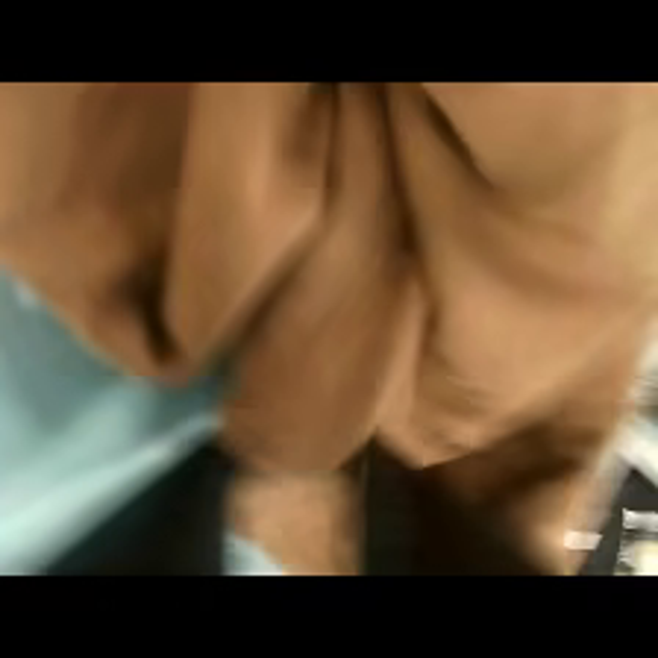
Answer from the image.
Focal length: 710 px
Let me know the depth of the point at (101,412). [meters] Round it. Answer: Around 0.15 m
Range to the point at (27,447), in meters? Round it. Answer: Around 0.14 m
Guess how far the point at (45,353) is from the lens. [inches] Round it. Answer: Around 5 in
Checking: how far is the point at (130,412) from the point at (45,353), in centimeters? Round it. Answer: Around 3 cm
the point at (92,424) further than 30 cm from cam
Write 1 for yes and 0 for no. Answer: 0
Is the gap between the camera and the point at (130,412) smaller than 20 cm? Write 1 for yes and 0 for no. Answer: 1
